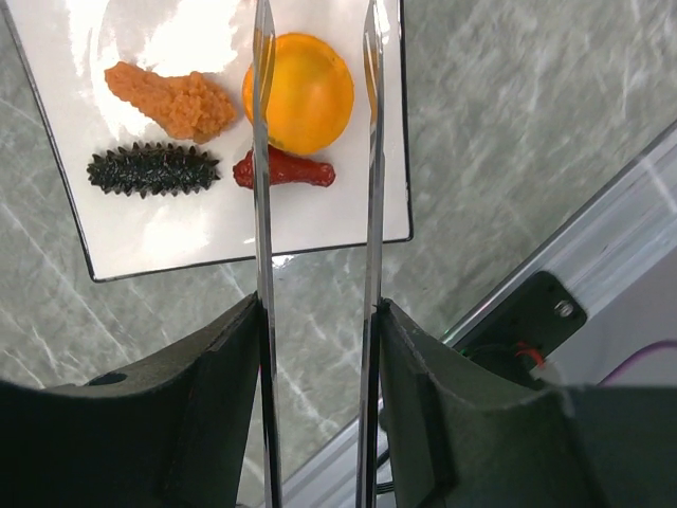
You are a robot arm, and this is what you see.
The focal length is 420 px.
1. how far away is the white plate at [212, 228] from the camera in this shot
0.275 m
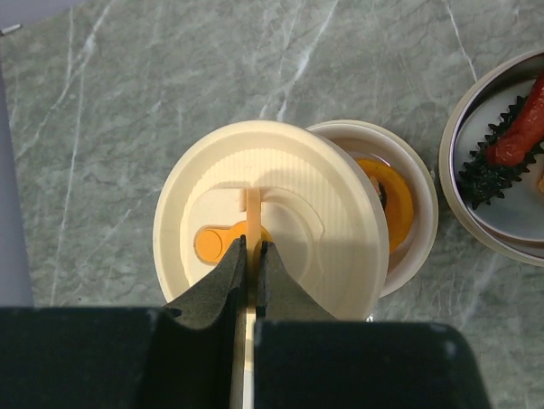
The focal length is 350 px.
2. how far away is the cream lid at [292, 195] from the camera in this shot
0.158 m
